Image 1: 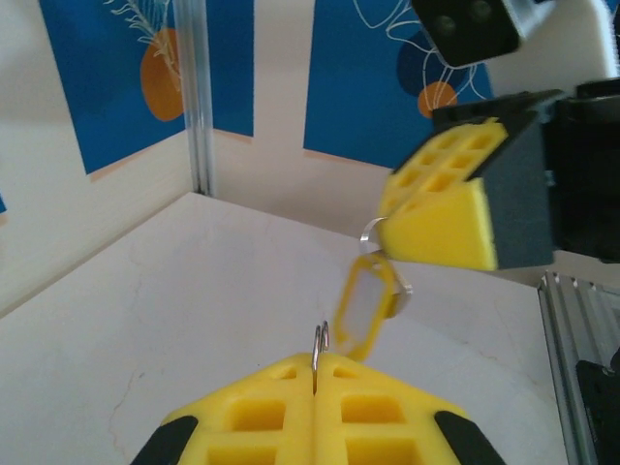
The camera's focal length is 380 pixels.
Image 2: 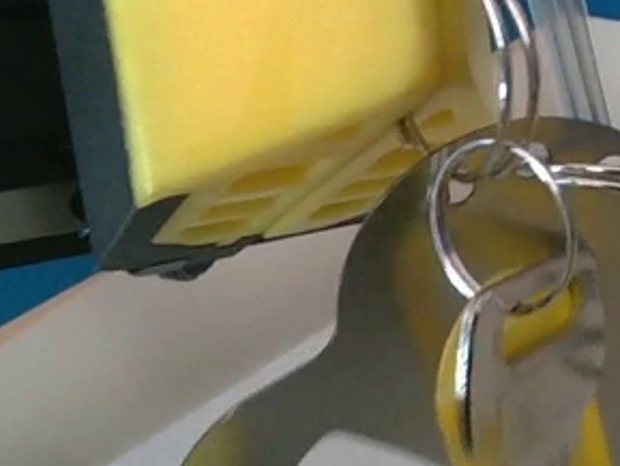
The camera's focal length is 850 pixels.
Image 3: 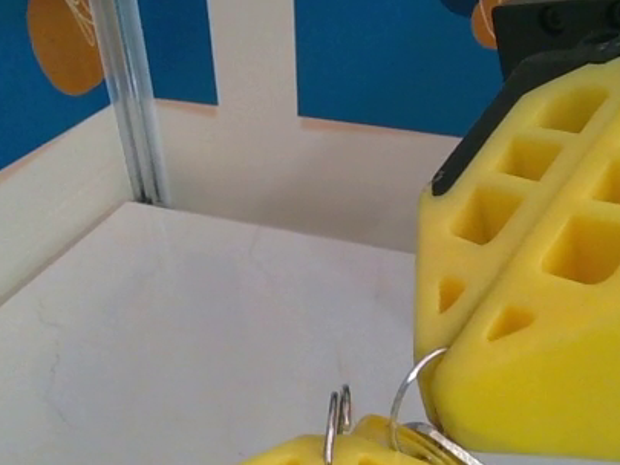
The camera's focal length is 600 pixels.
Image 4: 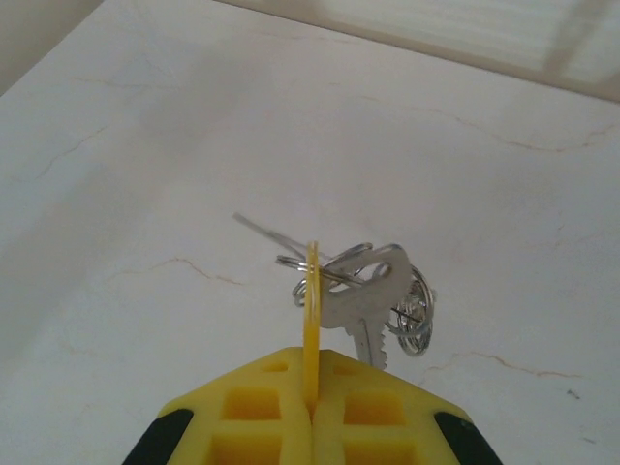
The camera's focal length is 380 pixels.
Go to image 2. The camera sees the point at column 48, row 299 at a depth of 74.5 cm.
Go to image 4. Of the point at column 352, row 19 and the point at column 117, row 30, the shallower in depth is the point at column 352, row 19.
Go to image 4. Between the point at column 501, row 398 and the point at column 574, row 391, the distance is 4.2 cm.
